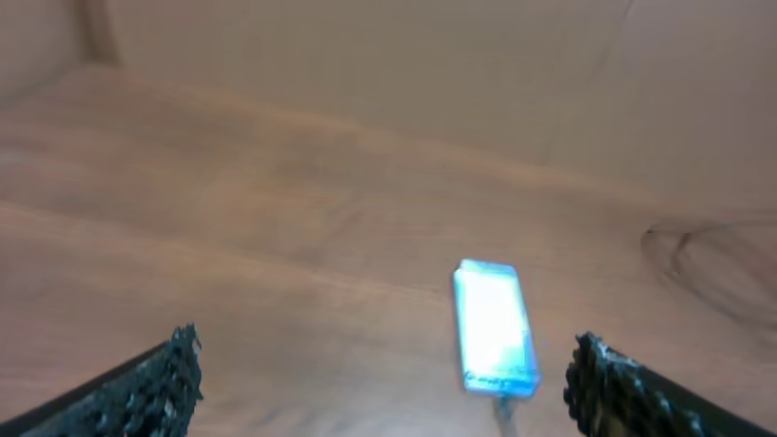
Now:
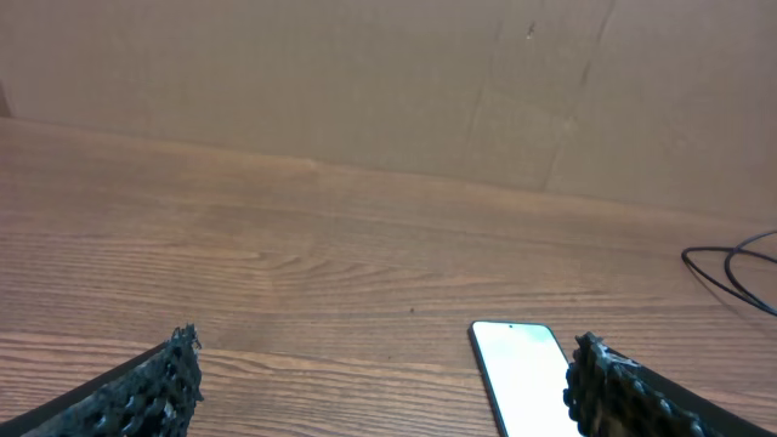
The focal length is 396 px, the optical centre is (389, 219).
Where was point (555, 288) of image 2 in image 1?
[530, 249]
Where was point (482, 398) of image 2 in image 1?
[454, 316]
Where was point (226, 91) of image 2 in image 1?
[292, 55]
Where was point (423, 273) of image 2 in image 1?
[431, 226]
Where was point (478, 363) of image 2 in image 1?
[457, 294]
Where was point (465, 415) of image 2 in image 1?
[438, 328]
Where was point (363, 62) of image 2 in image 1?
[408, 41]
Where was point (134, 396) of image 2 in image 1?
on the gripper
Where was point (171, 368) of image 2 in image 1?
on the gripper
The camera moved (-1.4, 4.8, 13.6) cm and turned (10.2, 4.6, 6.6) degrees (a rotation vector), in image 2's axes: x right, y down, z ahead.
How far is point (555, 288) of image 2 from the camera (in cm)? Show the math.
In image 1: (530, 249)
Lens distortion: small
Without the rotation = (530, 249) rotated by (-10.2, -4.6, -6.6) degrees = (505, 305)
Parallax in x = 505 − 555 = -50 px
Pixels from centre = 505 − 389 = 116 px
Depth = (focal length × move right − pixels from centre × move ahead) / parallax = (396 × (-1.4) − 116 × 13.6) / (-50) = (-554.4 − 1577.6) / (-50) = -2132 / (-50) = 42.6 cm
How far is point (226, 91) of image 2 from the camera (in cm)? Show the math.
In image 1: (292, 55)
Lens distortion: small
Without the rotation = (292, 55) rotated by (-10.2, -4.6, -6.6) degrees = (250, 143)
Parallax in y = 143 − 91 = 52 px
Pixels from centre = 143 − 219 = -76 px
Depth = (focal length × move down − pixels from centre × move ahead) / parallax = (396 × 4.8 − (-76) × 13.6) / 52 = (1900.8 − (-1033.6)) / 52 = 2934.4 / 52 = 56.4 cm
